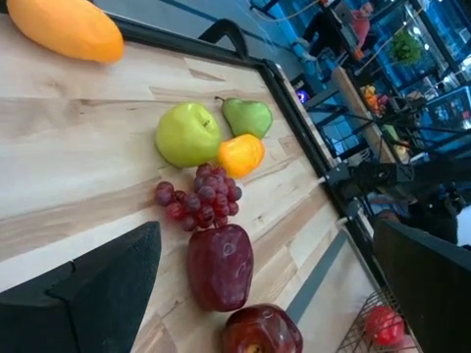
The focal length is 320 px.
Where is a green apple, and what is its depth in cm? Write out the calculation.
Pixel: (188, 138)
Edges: (157, 148), (216, 122)
Span in the image = √((216 − 157)² + (148 − 122)²) = 64 px
True span ≈ 7.5 cm
Distance from the camera = focal length × true span / span in the image = 320 × 7.5 / 64 = 37.5 cm
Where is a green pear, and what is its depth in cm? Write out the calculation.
Pixel: (247, 114)
Edges: (224, 115), (272, 121)
Span in the image = √((272 − 224)² + (121 − 115)²) = 48 px
True span ≈ 8.1 cm
Distance from the camera = focal length × true span / span in the image = 320 × 8.1 / 48 = 54.0 cm
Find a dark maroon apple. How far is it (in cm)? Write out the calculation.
Pixel: (219, 248)
Edges: (220, 227), (220, 311)
Span in the image = 311 − 227 = 84 px
True span ≈ 7.9 cm
Distance from the camera = focal length × true span / span in the image = 320 × 7.9 / 84 = 30.1 cm
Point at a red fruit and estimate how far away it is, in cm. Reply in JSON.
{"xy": [232, 205], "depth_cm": 37.3}
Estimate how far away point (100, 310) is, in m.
0.070
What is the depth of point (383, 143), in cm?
187.9
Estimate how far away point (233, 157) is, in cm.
43.5
